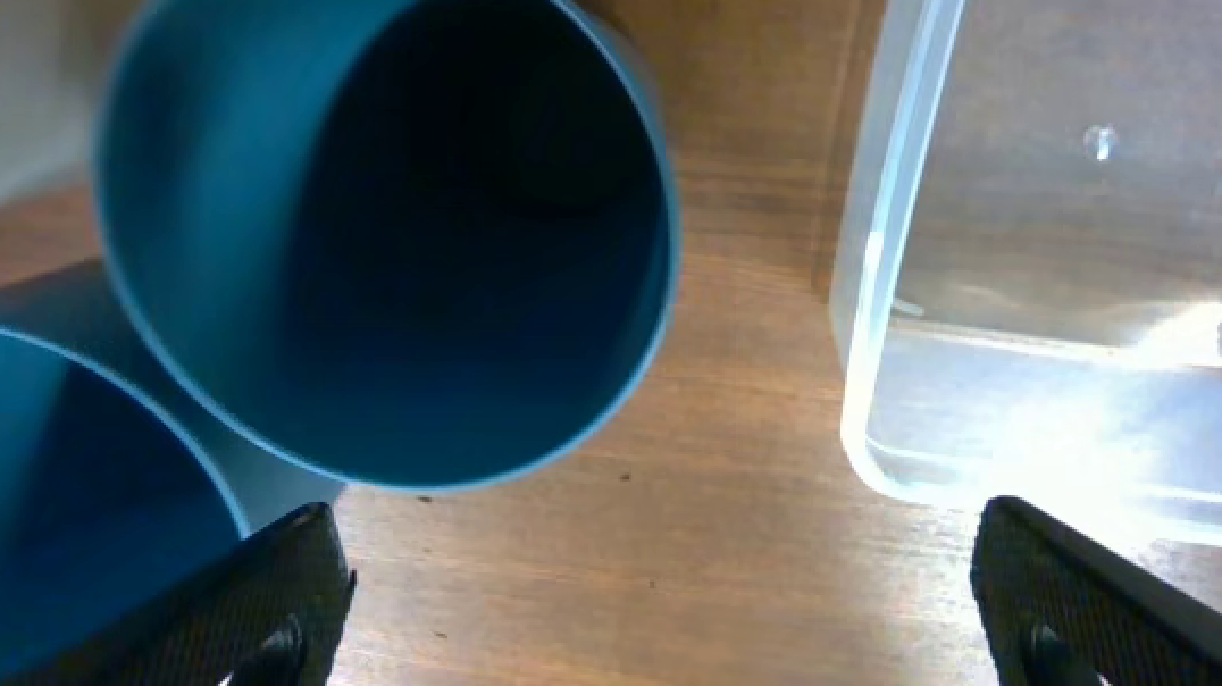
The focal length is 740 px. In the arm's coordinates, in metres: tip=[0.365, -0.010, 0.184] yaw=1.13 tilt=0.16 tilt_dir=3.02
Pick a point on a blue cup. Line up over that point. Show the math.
Blue cup: pixel (384, 189)
Going straight down, the gripper lands at: (690, 214)
Error right in the image ≈ -0.082 m
Error up in the image ≈ 0.023 m
Image right, in the arm's axes = (cos(yaw), sin(yaw)) = (cos(1.13), sin(1.13)) = (0.427, 0.904)
Image up, in the arm's axes = (-sin(yaw), cos(yaw)) = (-0.904, 0.427)
Move = error right × image right + error up × image up = -0.082 × (0.427, 0.904) + 0.023 × (-0.904, 0.427) = (-0.056, -0.064) m
Goal = tip + move = (0.365, -0.010) + (-0.056, -0.064) = (0.309, -0.074) m
Length of the move = √((-0.056)² + (-0.064)²) = 0.085 m
Lined up to begin with (within 0.02 m)? 0.085 ≥ 0.02, so no
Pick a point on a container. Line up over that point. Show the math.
Container: pixel (1111, 275)
Going straight down, the gripper lands at: (690, 214)
Error right in the image ≈ 0.161 m
Error up in the image ≈ -0.020 m
Image right, in the arm's axes = (cos(yaw), sin(yaw)) = (cos(1.13), sin(1.13)) = (0.427, 0.904)
Image up, in the arm's axes = (-sin(yaw), cos(yaw)) = (-0.904, 0.427)
Move = error right × image right + error up × image up = 0.161 × (0.427, 0.904) + (-0.020) × (-0.904, 0.427) = (0.087, 0.137) m
Goal = tip + move = (0.365, -0.010) + (0.087, 0.137) = (0.452, 0.127) m
Length of the move = √(0.087² + 0.137²) = 0.162 m
Lined up to begin with (within 0.02 m)? 0.162 ≥ 0.02, so no
